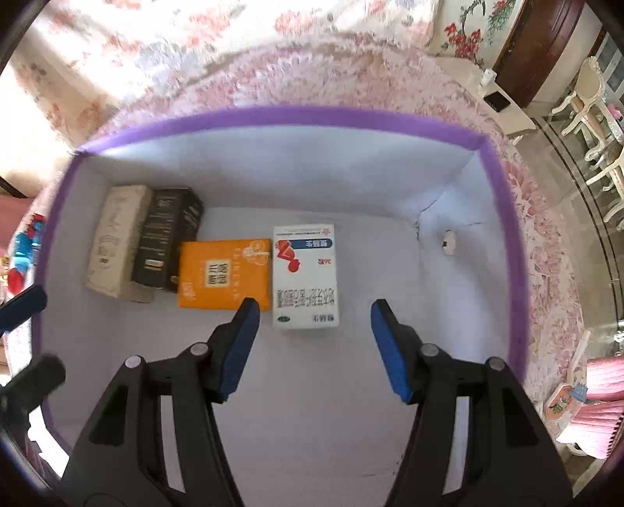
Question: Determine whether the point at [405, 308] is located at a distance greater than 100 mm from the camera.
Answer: yes

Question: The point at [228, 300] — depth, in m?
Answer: 0.164

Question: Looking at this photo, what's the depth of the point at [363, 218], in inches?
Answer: 8.1

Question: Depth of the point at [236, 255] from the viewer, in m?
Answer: 0.172

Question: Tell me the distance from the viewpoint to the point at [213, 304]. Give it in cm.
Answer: 16.3

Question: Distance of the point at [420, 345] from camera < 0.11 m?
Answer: yes

